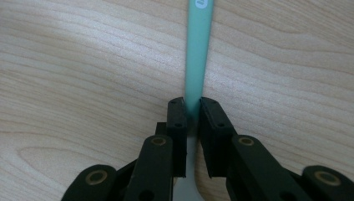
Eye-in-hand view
Prompt: What's nearer the camera in this picture, the spot at pixel (246, 129) or the spot at pixel (176, 121)? Format: JSON
Response: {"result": "spot at pixel (176, 121)"}

Prompt: If I'm looking through this camera, how far away is the slim mint-green plastic handle @ (196, 54)? Measure in m. Format: JSON
Response: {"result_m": 0.105}

Prompt: So how far away from us is the spot at pixel (52, 121) in this picture? Measure in m. Format: JSON
Response: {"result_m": 0.114}

Prompt: Camera distance of the spot at pixel (157, 96)? Measure in m. Format: JSON
Response: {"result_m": 0.113}

Prompt: Find the distance between the spot at pixel (312, 23) and the slim mint-green plastic handle @ (196, 54). Measure in m. Format: JSON
Response: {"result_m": 0.075}

Prompt: i need the depth for the spot at pixel (294, 80)
Measure in m. Format: JSON
Response: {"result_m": 0.111}

Prompt: What's the distance between the spot at pixel (157, 96) and the spot at pixel (52, 121)? Measure in m. Format: JSON
Response: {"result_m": 0.069}

Prompt: What distance separates the spot at pixel (236, 170) from the camera? Measure in m. Format: JSON
Response: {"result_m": 0.066}

